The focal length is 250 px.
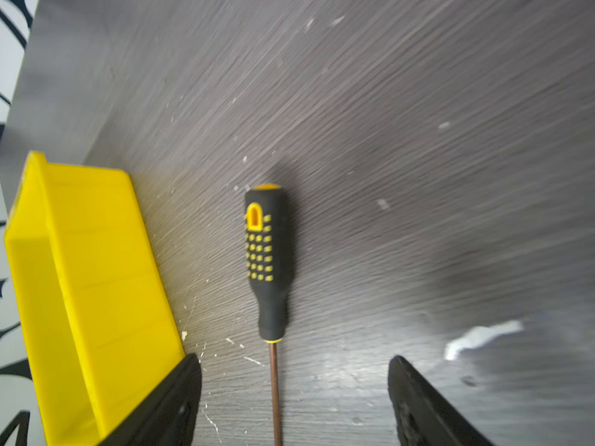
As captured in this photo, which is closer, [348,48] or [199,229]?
[348,48]

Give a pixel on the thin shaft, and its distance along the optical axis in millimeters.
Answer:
(275,394), 179 millimeters

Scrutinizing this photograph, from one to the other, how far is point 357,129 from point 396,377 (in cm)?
10.8

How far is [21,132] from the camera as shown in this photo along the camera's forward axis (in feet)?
1.73

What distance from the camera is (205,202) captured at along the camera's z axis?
20.7 centimetres

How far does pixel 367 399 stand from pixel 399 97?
0.512ft

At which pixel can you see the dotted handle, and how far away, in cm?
(267, 251), 14.5 cm

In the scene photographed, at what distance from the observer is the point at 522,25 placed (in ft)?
0.31

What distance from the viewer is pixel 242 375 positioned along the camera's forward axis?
0.21 m

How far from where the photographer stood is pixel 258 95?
16.6 cm

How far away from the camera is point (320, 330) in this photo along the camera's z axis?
16.0cm

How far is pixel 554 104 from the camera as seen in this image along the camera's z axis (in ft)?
0.30

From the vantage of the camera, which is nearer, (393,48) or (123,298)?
(393,48)

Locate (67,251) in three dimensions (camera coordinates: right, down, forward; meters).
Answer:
(-0.183, 0.021, 0.202)

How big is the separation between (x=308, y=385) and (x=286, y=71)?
0.19 m

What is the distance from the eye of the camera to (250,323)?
7.65 inches

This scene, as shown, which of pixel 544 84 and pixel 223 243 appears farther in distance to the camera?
pixel 223 243

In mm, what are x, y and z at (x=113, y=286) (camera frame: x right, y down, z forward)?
(-158, 51, 218)

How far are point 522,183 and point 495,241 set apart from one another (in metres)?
0.02

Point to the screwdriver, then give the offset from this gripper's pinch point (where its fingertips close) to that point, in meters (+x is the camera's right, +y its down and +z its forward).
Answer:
(272, 314), offset (-0.016, 0.005, 0.065)
